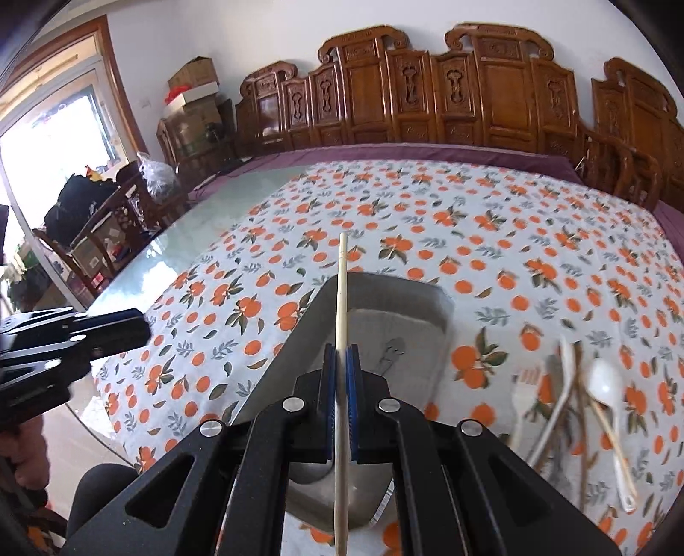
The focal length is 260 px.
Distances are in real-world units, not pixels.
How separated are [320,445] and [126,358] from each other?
436 millimetres

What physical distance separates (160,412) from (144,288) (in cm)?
35.0

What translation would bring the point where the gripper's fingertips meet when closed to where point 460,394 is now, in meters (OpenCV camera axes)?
(0.102, 0.054, 0.067)

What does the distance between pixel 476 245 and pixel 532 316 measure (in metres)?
0.14

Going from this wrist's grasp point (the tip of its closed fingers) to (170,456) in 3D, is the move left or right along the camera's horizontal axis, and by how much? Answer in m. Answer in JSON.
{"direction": "left", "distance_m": 0.048}

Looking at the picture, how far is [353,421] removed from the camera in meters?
0.08

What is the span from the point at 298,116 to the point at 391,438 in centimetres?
170.6

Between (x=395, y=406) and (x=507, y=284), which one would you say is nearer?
(x=395, y=406)

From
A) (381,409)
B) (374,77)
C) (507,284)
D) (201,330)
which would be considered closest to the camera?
(381,409)

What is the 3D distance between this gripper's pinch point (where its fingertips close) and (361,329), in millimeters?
142

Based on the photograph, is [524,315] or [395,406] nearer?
[395,406]

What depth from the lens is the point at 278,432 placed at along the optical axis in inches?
2.59

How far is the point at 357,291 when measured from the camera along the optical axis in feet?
0.88

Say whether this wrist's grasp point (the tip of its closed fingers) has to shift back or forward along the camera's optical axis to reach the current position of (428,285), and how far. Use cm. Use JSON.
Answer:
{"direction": "forward", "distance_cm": 9.2}

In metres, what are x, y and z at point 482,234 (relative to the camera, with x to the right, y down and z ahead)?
(0.206, -0.078, 0.338)

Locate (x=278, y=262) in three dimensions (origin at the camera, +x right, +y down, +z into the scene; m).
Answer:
(-0.096, -0.040, 0.397)

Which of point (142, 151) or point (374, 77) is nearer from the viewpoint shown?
point (374, 77)

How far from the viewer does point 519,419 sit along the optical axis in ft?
0.53

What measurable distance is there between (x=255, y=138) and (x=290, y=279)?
5.645 ft

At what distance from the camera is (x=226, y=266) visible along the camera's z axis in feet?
1.41

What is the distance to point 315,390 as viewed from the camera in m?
0.09

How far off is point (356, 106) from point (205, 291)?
126.2cm

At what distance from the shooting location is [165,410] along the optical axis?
0.24 meters

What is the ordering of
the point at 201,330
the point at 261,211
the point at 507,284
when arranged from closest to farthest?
the point at 507,284
the point at 201,330
the point at 261,211

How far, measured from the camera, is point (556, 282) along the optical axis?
0.24 meters

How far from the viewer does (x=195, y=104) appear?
4.359 ft

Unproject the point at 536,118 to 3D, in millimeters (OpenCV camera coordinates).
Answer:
(851, -738, 719)
